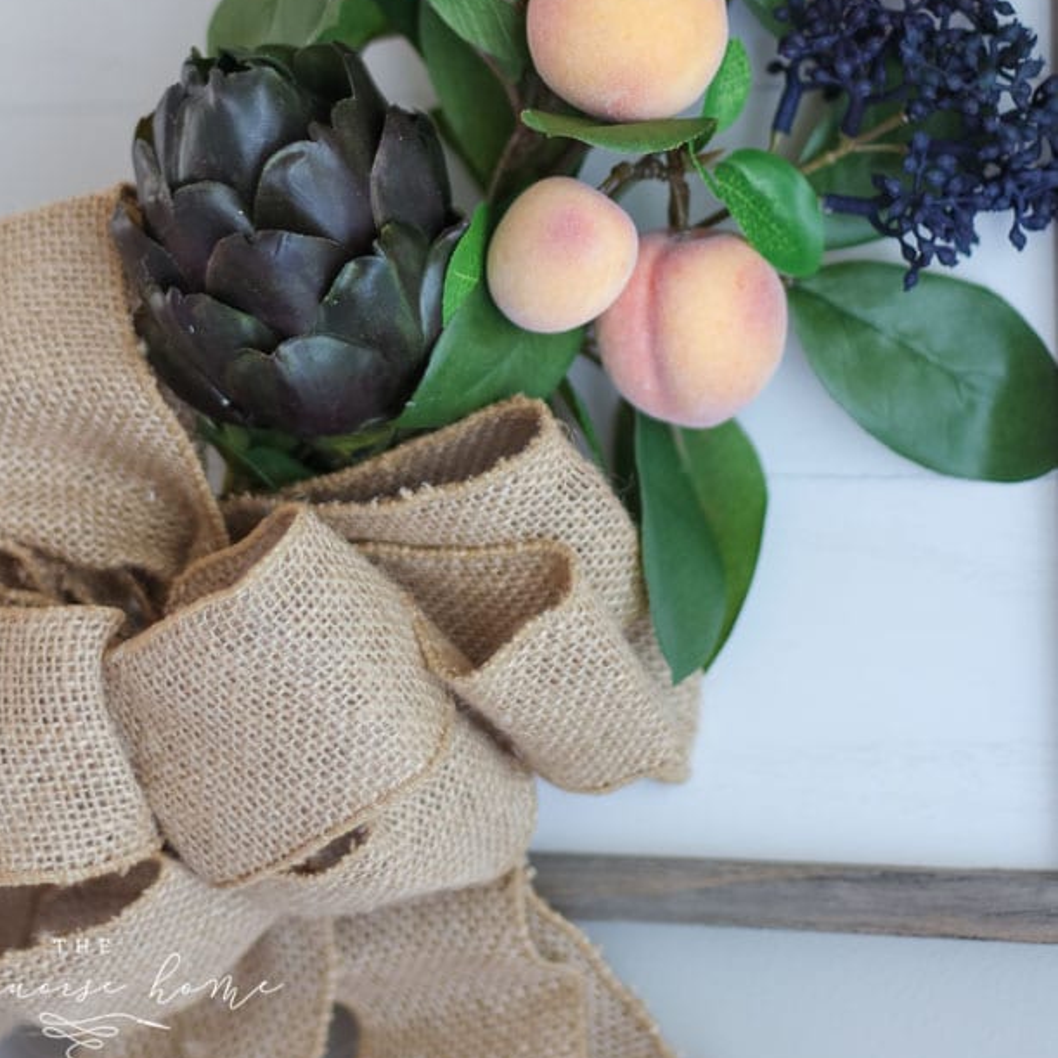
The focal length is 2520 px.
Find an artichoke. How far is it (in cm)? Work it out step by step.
Location: (288, 239)
Edge pixels: (262, 47), (310, 437)
Apparent size = √((310 − 262)² + (437 − 47)²) = 393 px
Physical size ≈ 9.0 cm
Distance from the camera = focal length × physical size ÷ apparent size = 2520 × 9.0 ÷ 393 = 57.7 cm
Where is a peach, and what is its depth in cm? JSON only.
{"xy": [627, 21], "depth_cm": 57.2}
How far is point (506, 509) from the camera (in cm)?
60.3
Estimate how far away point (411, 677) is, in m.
0.59
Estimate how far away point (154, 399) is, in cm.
60.9
